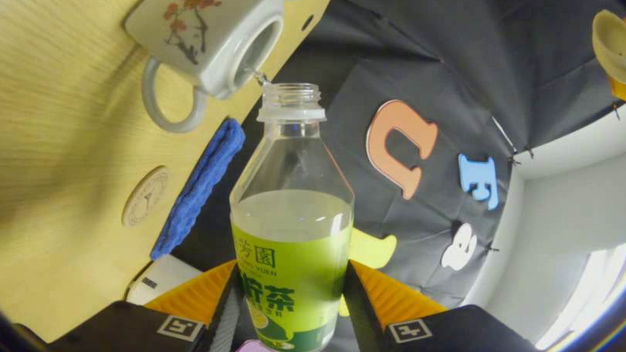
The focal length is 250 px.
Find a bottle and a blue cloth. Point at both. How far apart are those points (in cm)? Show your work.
Bottle: at (291, 194), depth ≈ 10.5 cm
Blue cloth: at (229, 136), depth ≈ 49.6 cm
Difference in the image plane ≈ 15.5 cm
Depth difference = 49.6 - 10.5 = 39.1 cm
Straight-line distance = √(difference in the image plane² + depth difference²) = √(15.5² + 39.1²) = 42.1 cm
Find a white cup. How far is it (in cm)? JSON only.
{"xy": [205, 24], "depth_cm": 8.7}
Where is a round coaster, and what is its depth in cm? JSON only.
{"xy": [150, 188], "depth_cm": 26.6}
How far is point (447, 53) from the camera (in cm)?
91.8
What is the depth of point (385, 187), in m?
0.803
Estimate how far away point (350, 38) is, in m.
0.856
